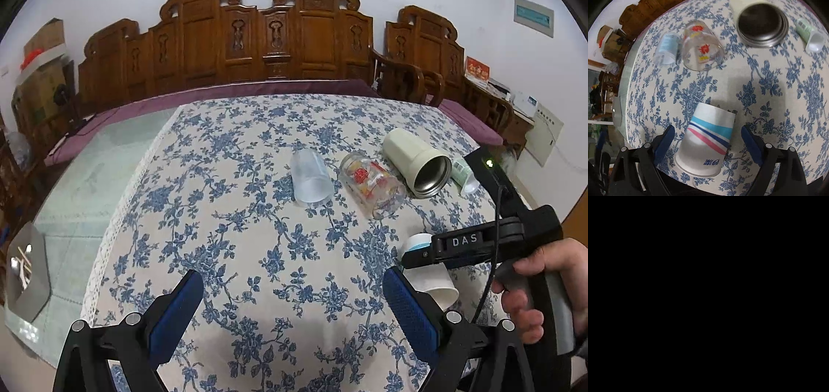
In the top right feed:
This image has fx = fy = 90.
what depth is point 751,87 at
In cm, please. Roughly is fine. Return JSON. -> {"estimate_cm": 13}
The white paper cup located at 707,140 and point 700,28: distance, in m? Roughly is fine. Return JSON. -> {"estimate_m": 0.17}
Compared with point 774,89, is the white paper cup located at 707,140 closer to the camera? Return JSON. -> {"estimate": true}
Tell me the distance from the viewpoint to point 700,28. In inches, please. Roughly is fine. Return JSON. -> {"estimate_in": 5}
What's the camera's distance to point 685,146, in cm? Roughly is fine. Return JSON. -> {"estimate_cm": 10}
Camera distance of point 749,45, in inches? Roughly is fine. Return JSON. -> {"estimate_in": 5}
